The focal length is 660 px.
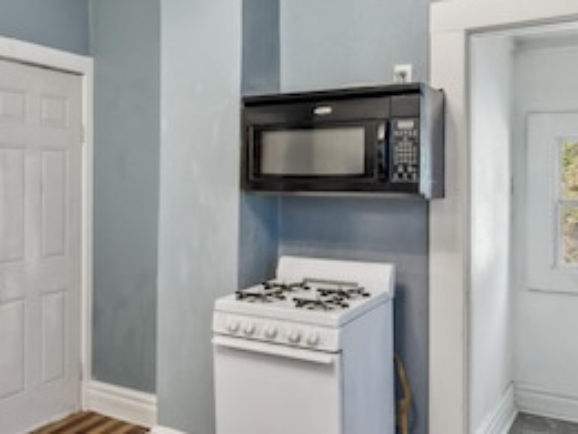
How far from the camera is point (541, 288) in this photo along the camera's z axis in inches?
185

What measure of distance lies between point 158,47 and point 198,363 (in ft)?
5.69

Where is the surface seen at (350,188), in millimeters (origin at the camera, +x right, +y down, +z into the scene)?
(220, -119, 2736)

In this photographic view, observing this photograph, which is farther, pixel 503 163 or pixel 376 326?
pixel 503 163

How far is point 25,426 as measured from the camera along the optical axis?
343 centimetres

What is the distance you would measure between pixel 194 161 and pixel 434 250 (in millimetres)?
1146

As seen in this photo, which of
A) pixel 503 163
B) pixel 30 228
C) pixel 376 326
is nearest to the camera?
pixel 376 326

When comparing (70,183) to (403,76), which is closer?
(403,76)

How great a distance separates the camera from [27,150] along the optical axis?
132 inches

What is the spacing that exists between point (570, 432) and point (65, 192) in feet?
10.8

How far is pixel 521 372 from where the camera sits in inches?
186

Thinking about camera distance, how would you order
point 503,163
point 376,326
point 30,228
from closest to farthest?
point 376,326 < point 30,228 < point 503,163

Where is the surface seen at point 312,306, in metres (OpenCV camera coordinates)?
(0.07, 0.34, 2.58)

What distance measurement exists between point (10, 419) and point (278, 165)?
199 centimetres

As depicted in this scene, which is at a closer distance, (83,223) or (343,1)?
(343,1)

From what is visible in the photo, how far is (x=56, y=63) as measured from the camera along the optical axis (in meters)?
3.47

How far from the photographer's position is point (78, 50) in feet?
12.1

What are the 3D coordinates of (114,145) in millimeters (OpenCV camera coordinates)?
(-1037, -420, 3730)

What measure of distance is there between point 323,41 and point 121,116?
49.9 inches

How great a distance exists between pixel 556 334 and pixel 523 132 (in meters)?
1.31

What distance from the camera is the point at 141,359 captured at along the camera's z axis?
3723 mm

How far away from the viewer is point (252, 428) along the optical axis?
260 cm

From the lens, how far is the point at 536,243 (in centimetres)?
470
